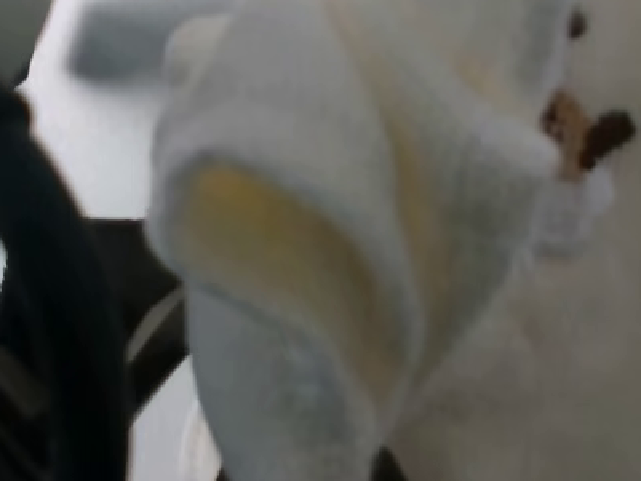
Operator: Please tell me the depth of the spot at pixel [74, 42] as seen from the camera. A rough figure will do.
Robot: 23 cm
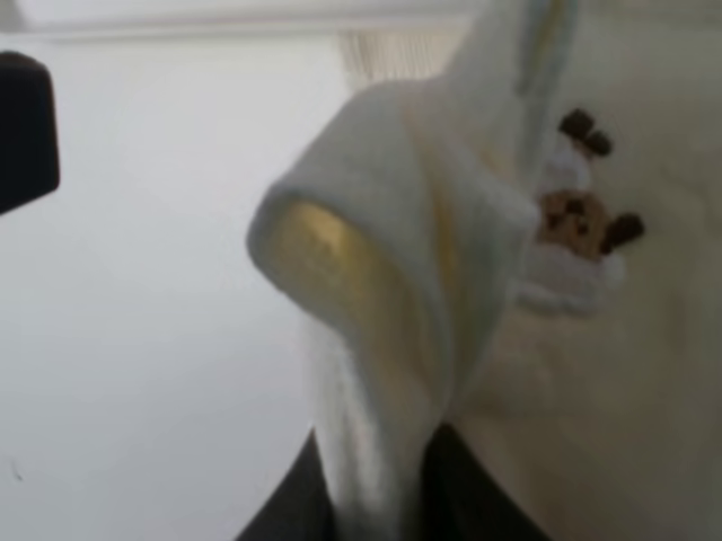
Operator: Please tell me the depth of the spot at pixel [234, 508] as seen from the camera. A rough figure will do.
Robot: 29 cm
